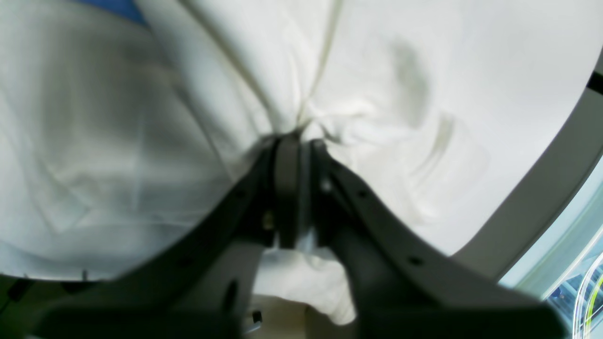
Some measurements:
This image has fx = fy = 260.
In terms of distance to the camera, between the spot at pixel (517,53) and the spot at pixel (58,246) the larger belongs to the spot at pixel (517,53).
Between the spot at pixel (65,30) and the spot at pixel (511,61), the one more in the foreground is the spot at pixel (65,30).
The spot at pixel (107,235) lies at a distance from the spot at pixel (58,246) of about 22mm.
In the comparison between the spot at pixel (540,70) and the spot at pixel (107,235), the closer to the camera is the spot at pixel (107,235).
